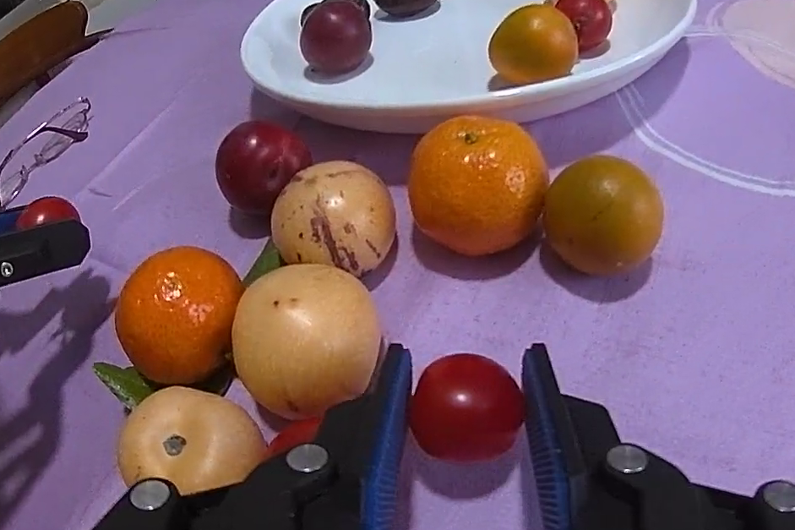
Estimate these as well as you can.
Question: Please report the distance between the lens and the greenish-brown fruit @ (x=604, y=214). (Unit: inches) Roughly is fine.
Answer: Approximately 6 inches.

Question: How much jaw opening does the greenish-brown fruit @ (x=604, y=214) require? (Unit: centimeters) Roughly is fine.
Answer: The greenish-brown fruit @ (x=604, y=214): about 4 centimeters.

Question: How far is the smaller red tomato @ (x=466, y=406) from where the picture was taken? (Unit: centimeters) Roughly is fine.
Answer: Around 11 centimeters.

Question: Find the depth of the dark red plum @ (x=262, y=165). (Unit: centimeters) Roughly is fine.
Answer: About 19 centimeters from the camera.

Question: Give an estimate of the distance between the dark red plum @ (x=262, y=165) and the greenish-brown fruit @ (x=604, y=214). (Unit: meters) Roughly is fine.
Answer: roughly 0.13 meters

